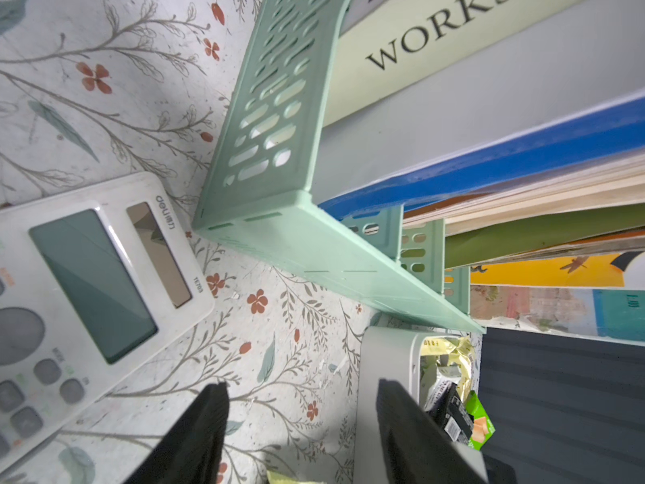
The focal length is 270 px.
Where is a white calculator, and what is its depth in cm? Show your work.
Position in the image: (50, 293)
Edge pixels: (13, 207), (71, 421)
Span in pixels = sqrt((71 - 13)^2 + (421 - 207)^2) = 222 px
Physical span: about 7.9 cm
Depth = focal length * physical span / span in pixels = 270 * 7.9 / 222 = 9.6 cm
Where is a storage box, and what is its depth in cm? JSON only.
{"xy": [385, 360], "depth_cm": 26.1}
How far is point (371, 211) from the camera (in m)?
0.174
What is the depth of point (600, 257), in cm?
20.1
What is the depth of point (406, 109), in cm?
13.7
